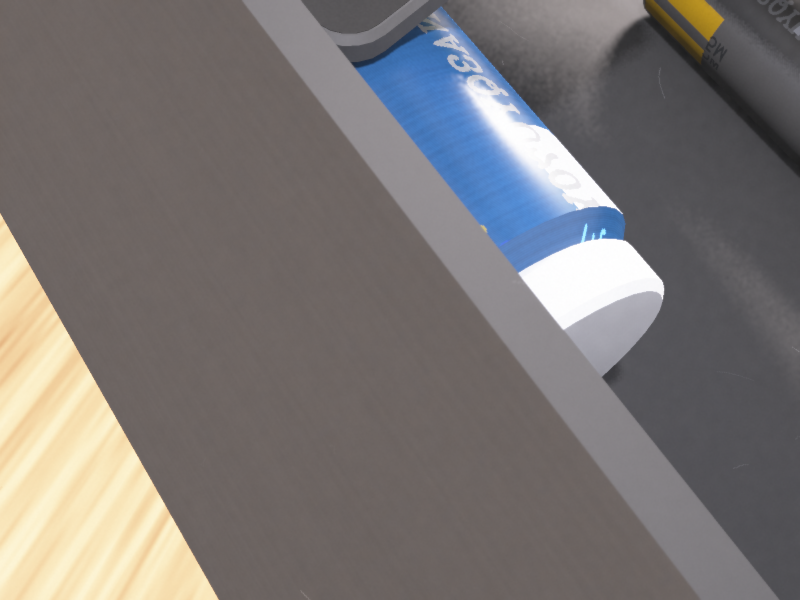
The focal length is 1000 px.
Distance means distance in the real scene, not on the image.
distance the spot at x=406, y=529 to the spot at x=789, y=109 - 30.2 cm
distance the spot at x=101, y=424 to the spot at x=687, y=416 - 16.9 cm
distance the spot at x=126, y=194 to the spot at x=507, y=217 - 7.6 cm
